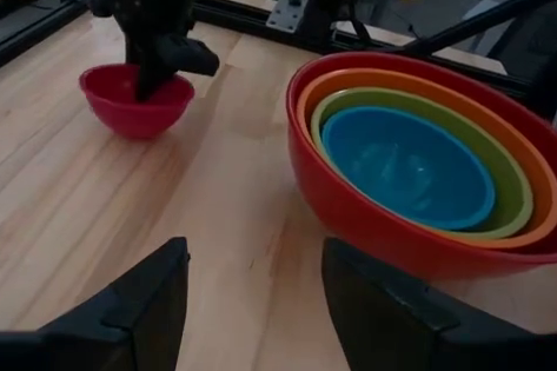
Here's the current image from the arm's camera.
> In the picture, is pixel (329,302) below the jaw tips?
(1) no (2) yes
2
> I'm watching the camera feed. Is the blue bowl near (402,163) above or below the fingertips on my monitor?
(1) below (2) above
2
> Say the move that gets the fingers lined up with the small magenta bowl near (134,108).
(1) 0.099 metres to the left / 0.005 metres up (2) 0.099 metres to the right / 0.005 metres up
1
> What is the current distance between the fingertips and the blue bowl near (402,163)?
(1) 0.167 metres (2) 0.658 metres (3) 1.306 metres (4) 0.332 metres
4
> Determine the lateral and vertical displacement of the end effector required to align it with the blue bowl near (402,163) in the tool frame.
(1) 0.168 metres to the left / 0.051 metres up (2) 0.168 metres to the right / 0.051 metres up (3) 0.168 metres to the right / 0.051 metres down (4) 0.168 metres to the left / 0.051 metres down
3
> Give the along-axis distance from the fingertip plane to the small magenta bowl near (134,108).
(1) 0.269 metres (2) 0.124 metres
1
